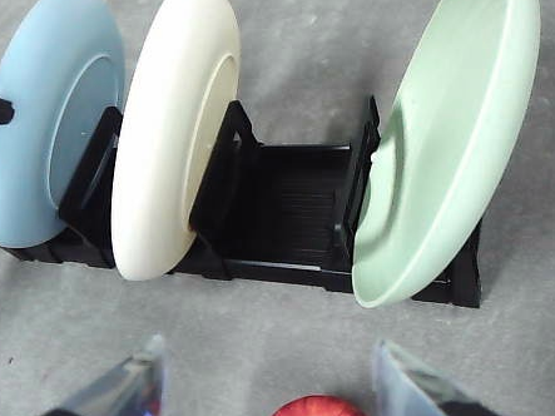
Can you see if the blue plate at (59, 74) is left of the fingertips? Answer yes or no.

yes

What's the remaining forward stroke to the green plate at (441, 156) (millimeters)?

222 mm

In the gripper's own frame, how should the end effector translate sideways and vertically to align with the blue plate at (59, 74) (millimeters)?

135 mm to the left, 44 mm up

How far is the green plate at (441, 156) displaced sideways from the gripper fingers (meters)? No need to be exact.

0.10 m to the right

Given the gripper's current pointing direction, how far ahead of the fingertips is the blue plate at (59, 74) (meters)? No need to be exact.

0.26 m

